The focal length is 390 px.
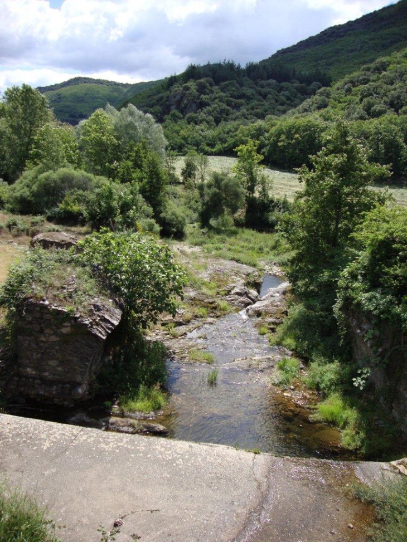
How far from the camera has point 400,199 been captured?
45.2 metres

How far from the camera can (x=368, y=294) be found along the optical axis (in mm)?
9883

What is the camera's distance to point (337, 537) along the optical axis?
5629 millimetres

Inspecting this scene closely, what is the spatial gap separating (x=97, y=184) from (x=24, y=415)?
855 inches

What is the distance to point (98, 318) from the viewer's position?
9.64m

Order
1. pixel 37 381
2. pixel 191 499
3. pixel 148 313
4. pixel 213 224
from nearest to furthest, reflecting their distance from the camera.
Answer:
pixel 191 499 → pixel 37 381 → pixel 148 313 → pixel 213 224

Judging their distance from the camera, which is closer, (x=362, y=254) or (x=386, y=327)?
(x=386, y=327)

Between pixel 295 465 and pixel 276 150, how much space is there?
72.5m

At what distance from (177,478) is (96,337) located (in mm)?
4123

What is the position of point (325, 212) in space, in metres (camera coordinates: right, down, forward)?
(5.37, -2.58, 17.03)

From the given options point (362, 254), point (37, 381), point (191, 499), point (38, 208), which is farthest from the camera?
point (38, 208)

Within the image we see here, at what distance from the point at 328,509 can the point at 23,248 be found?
19117 mm

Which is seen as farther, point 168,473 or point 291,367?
point 291,367

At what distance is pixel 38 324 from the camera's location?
925 cm

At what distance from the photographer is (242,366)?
514 inches

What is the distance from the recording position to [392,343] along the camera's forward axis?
9.27m

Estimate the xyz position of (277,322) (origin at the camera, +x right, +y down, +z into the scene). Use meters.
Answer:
(3.27, 2.25, 16.97)

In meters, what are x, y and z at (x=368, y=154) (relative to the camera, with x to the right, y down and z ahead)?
(7.07, -5.00, 16.58)

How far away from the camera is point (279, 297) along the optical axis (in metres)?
19.8

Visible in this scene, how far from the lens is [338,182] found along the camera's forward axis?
1612 centimetres

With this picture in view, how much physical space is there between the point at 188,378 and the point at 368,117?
3179 inches

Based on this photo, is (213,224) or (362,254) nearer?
(362,254)

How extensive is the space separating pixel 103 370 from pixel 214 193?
30.4 metres
